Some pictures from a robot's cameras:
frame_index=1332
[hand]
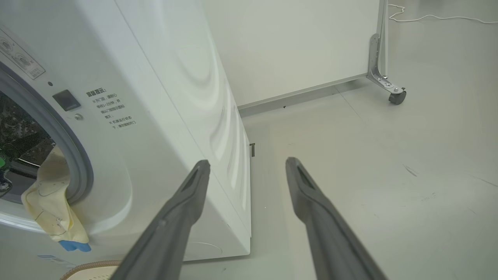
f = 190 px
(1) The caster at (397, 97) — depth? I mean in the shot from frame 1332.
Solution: about 666 mm
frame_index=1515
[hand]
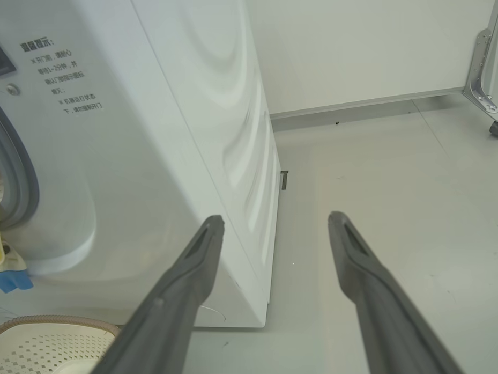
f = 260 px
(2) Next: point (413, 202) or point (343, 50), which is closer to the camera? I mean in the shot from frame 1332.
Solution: point (413, 202)
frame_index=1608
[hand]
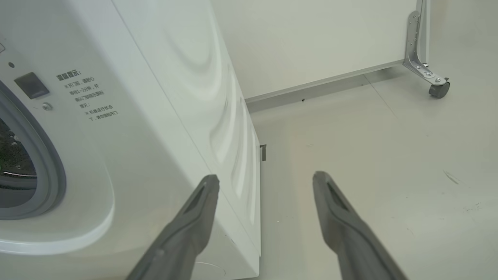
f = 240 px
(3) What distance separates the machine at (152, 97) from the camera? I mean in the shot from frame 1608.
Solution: about 236 mm
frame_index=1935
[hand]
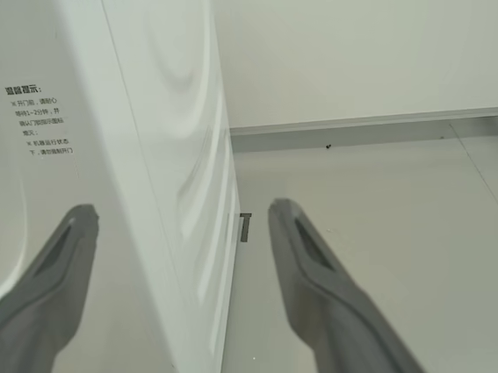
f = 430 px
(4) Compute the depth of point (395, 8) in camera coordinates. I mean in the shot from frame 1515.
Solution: about 562 mm
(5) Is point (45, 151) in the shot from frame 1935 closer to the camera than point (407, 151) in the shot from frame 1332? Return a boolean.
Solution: true
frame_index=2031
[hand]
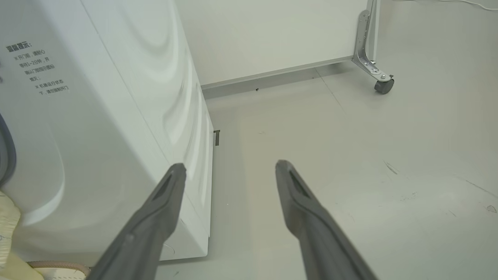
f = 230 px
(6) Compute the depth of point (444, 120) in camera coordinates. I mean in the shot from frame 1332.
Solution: about 562 mm
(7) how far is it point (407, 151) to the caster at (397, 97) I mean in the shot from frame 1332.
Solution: about 243 mm
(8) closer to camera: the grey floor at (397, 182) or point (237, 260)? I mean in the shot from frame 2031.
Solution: point (237, 260)
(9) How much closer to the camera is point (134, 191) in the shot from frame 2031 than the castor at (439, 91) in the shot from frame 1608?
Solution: 377 mm
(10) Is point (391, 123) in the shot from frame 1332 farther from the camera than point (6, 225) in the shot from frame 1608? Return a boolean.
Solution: true
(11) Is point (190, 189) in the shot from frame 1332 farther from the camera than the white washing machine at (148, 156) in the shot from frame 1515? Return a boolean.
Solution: false
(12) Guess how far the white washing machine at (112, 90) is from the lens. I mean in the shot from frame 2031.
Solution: about 213 mm
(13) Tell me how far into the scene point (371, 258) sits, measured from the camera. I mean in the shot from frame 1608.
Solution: about 59 mm
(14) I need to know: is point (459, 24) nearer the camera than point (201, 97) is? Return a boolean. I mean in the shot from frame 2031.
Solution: false
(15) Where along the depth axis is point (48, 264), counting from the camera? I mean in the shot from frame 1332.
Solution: about 584 mm
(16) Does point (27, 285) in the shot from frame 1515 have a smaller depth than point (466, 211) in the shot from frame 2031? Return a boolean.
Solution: true
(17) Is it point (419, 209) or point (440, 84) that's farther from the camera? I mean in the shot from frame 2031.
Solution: point (440, 84)
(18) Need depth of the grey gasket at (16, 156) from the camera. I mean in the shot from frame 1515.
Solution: about 253 mm
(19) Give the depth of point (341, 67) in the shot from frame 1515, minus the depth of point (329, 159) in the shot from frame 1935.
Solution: -232 mm
